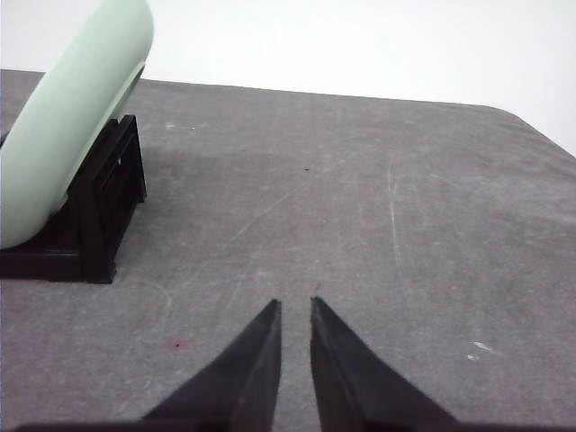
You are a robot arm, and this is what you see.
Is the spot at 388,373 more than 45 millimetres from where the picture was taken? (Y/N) Y.
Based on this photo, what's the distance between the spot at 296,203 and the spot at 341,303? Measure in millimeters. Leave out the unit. 133
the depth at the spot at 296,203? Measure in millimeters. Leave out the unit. 395
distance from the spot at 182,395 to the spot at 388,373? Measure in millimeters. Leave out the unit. 40
